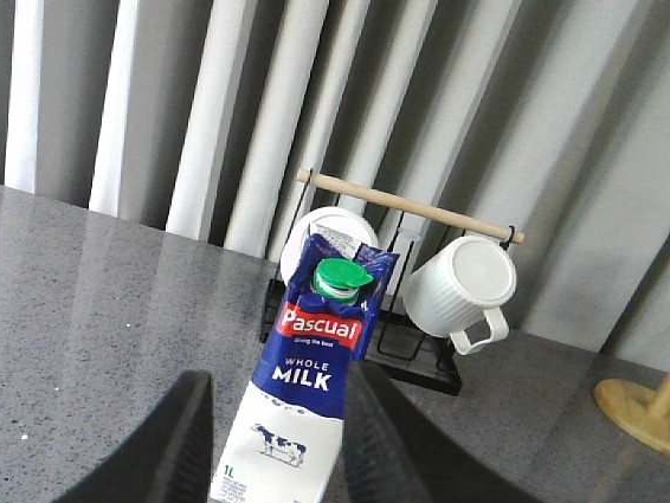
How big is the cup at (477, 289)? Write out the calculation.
Actual size ~ 11.5 cm
Endpoints: (426, 332), (511, 262)
Size in pixels = sqrt((511 - 426)**2 + (332 - 262)**2) = 110 px
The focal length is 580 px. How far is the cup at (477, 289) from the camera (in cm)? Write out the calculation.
Depth = focal length * actual size / size in pixels = 580 * 11.5 / 110 = 60.6 cm
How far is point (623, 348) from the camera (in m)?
0.852
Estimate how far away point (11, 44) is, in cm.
75.2
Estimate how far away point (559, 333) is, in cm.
84.5
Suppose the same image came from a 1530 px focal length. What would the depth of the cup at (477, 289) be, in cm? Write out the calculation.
Depth = focal length * actual size / size in pixels = 1530 * 11.5 / 110 = 160.0 cm
